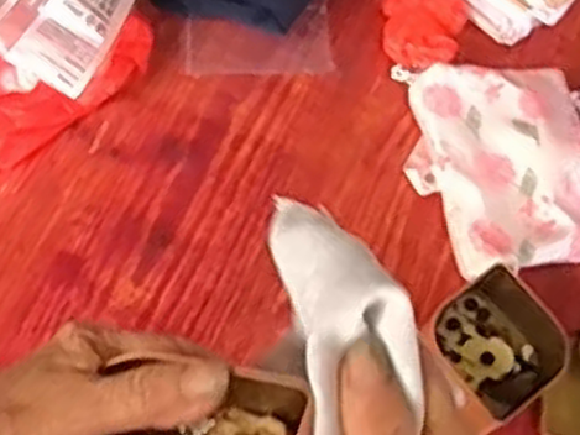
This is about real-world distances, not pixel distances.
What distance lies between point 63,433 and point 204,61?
0.623 meters

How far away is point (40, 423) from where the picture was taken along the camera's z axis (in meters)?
0.308

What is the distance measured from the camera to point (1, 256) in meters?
0.782

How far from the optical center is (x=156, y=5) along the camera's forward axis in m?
0.903

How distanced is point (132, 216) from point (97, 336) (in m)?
0.475

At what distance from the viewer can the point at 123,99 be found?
0.862 metres

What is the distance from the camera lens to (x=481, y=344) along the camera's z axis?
79.5cm

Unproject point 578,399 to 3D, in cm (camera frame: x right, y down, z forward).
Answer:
(23.2, 14.8, 80.5)

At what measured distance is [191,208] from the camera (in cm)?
81.9

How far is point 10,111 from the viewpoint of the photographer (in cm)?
78.2

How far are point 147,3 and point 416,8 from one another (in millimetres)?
263

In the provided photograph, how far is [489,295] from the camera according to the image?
81.9 centimetres

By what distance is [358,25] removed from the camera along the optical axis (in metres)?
0.937

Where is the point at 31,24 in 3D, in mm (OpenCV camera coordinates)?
(-226, -169, 783)

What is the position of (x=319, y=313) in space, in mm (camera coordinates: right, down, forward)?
(9, 30, 304)
